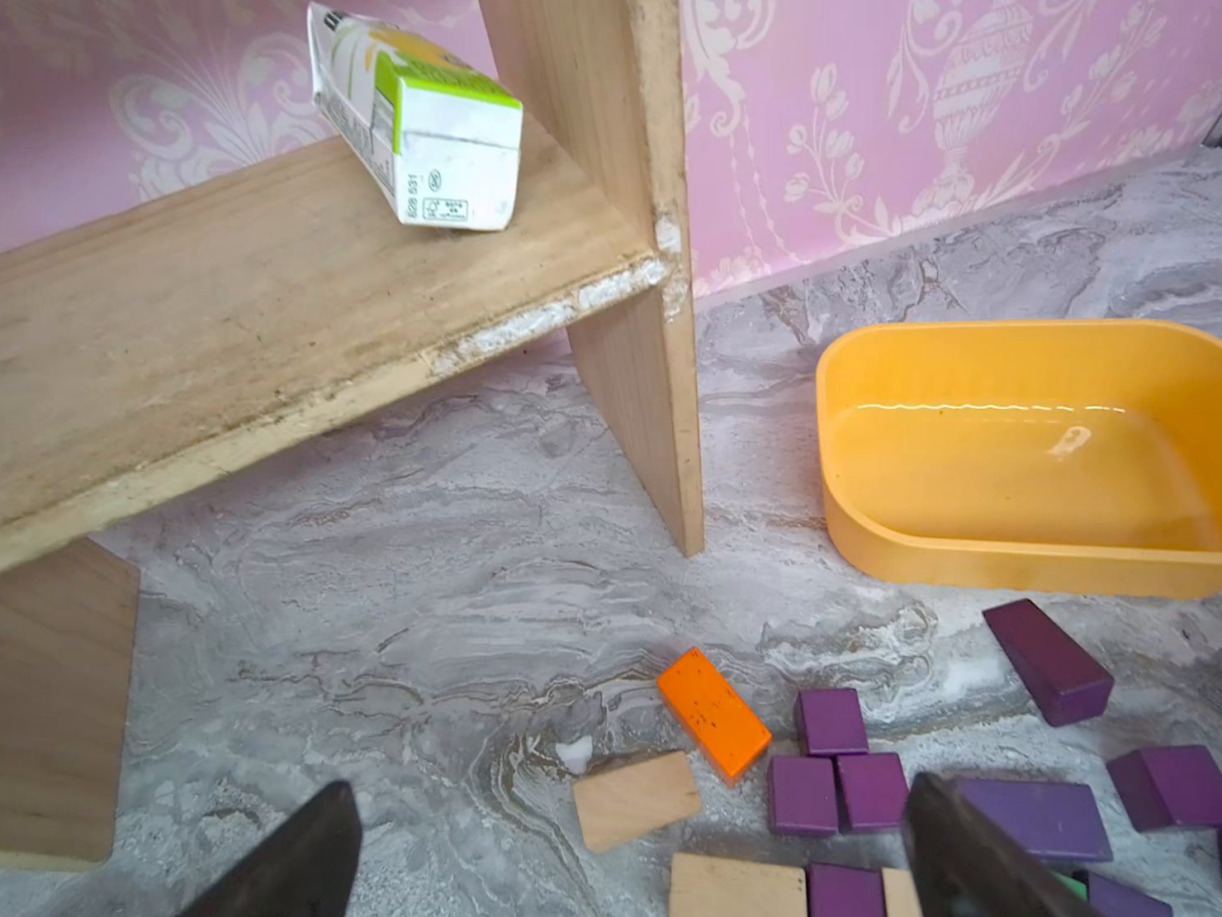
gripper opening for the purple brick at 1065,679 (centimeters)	3.3
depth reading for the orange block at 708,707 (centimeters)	29.2
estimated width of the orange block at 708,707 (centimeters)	3.1
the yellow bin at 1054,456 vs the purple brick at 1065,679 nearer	purple brick
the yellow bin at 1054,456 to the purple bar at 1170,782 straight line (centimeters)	19.5
